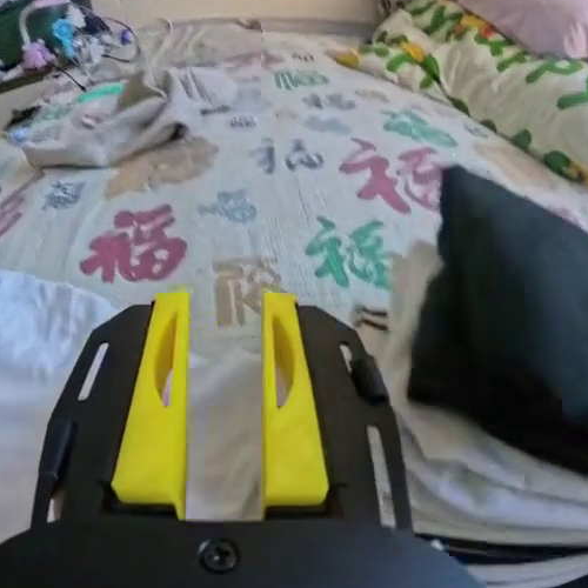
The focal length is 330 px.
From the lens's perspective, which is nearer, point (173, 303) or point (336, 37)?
point (173, 303)

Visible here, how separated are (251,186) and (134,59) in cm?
86.5

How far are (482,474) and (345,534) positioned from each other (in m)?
0.113

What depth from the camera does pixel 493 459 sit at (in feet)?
0.412

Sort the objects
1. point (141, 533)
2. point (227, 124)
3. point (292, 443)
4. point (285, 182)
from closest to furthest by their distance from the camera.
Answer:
point (141, 533), point (292, 443), point (285, 182), point (227, 124)

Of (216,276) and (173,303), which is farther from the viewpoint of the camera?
(216,276)

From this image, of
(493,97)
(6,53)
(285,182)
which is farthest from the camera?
(6,53)

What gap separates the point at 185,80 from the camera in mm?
476

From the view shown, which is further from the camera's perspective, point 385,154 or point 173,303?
point 385,154

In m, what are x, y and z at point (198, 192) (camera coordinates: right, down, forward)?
(-0.123, -0.135, 0.411)

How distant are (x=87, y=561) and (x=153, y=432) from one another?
3.2cm

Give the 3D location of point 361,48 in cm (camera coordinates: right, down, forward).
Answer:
(23.8, -73.3, 85.4)

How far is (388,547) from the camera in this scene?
4.8cm

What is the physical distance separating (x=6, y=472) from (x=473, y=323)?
0.333 m

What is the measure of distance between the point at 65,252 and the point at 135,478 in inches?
14.90

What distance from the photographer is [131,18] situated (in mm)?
1097

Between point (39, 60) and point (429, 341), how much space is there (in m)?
1.634

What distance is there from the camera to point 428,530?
13.3 cm

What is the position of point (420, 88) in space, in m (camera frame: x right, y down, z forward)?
(0.362, -0.542, 0.780)

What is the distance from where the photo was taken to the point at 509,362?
0.114 metres

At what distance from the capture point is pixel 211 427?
0.231 metres

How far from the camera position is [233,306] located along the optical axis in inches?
11.83

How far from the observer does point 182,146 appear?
49.4 centimetres
